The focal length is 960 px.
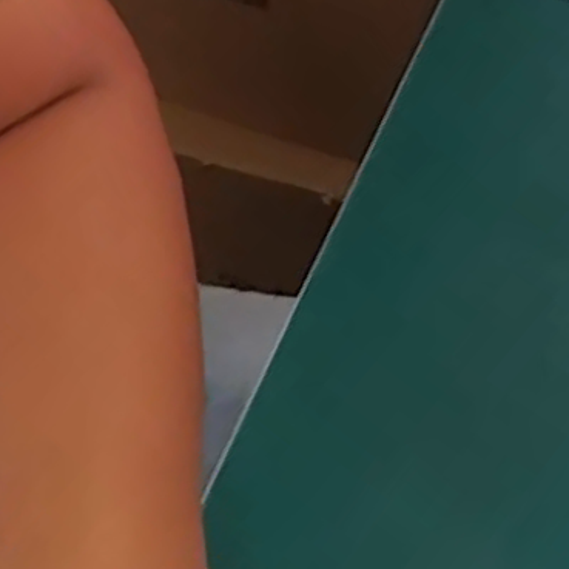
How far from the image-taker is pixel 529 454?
31.7 centimetres

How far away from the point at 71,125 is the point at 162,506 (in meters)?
0.127

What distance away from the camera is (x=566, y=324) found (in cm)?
33.4

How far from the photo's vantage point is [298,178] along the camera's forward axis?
0.757 meters

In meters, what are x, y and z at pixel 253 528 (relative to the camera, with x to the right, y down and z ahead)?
(-0.009, 0.073, 0.296)

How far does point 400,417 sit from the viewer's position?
0.329 metres

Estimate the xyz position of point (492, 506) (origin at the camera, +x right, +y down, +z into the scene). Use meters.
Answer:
(0.068, 0.072, 0.308)

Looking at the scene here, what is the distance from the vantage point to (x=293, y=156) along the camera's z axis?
747 millimetres

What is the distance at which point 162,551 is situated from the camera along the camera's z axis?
0.253m

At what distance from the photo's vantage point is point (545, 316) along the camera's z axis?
33.7 cm

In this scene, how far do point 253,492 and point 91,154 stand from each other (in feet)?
0.389

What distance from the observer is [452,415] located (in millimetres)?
328

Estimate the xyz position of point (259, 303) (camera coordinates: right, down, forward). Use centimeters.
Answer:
(-1.3, 1.0, 54.5)

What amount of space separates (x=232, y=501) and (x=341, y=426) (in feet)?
0.154

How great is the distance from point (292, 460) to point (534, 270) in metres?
0.113

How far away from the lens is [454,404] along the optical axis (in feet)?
1.080
